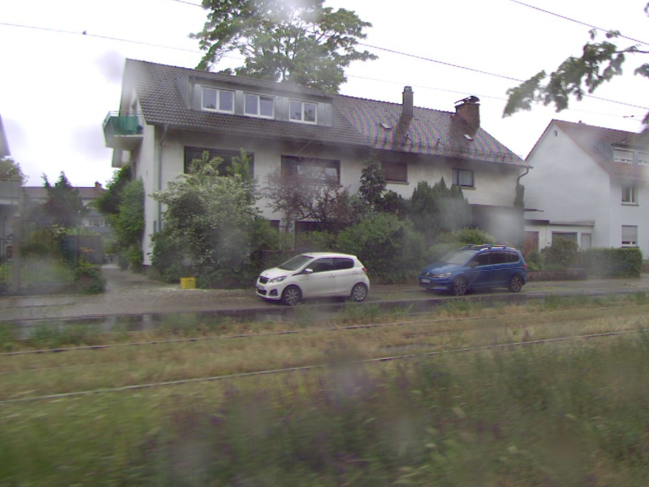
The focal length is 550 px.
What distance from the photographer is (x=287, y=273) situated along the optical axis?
16.2 metres

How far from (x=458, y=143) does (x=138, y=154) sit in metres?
17.3

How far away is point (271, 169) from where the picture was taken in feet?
84.5

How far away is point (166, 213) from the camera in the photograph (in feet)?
62.6

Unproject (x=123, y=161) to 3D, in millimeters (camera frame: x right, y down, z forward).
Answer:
(-10649, -4194, 29743)

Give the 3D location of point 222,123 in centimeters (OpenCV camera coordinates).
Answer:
(-438, -498, 2386)

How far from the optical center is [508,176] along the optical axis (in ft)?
106

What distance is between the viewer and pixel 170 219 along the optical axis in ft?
63.4

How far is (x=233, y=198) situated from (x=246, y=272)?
9.10 ft

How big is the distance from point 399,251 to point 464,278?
3901mm

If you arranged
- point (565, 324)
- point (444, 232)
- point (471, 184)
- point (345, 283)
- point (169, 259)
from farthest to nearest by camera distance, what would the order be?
point (471, 184)
point (444, 232)
point (169, 259)
point (345, 283)
point (565, 324)

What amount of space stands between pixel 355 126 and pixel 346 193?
362cm

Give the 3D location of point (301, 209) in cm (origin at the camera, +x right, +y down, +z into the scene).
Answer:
(-95, -135, 2283)

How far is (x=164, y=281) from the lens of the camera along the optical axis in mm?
20488

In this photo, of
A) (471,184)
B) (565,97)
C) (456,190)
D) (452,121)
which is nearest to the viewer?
(565,97)

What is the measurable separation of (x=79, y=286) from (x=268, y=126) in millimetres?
11090

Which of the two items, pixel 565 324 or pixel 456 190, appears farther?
pixel 456 190

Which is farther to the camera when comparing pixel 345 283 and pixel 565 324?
pixel 345 283

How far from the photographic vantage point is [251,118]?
82.6ft

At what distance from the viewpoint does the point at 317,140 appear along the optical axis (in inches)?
1054

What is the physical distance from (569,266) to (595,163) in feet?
43.4

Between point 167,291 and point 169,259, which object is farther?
point 169,259

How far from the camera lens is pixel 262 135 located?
1005 inches
